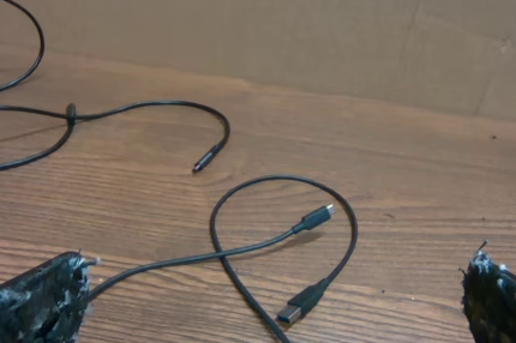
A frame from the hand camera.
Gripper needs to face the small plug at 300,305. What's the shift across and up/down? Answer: 1.4 centimeters to the right, 15.3 centimeters down
